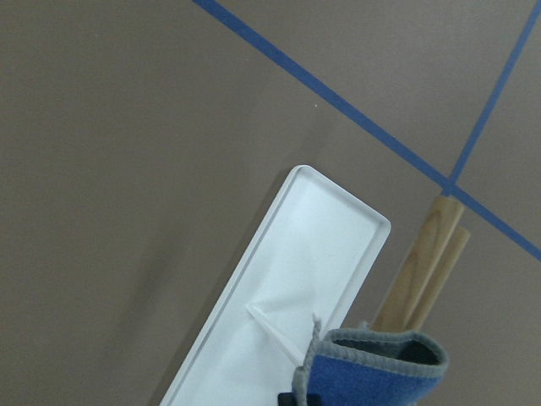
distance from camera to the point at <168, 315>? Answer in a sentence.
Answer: From where the picture was taken, the point at <168, 315> is about 291 millimetres away.
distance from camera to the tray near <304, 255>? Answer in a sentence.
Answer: From where the picture was taken, the tray near <304, 255> is about 324 millimetres away.
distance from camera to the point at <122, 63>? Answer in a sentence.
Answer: From where the picture was taken, the point at <122, 63> is about 258 millimetres away.
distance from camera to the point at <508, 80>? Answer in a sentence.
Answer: From where the picture was taken, the point at <508, 80> is about 382 millimetres away.
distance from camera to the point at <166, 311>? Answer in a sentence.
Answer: From where the picture was taken, the point at <166, 311> is about 290 millimetres away.
